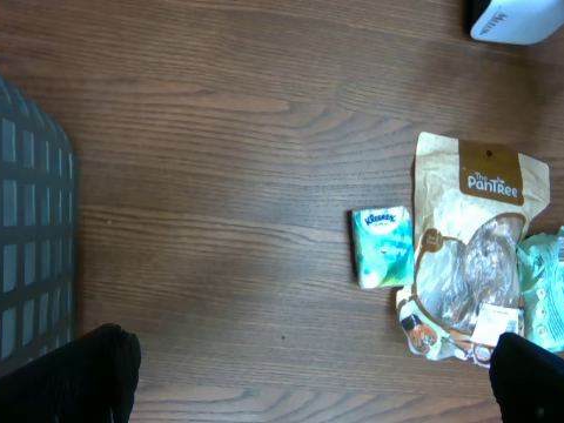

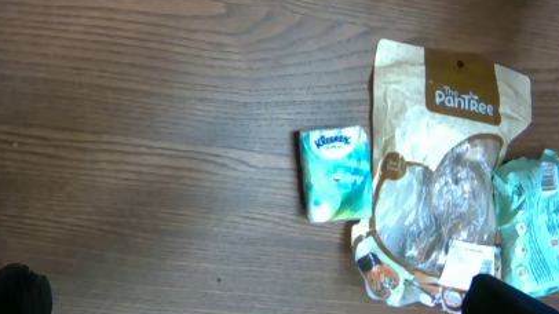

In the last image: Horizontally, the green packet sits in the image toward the right.
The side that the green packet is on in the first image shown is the right.
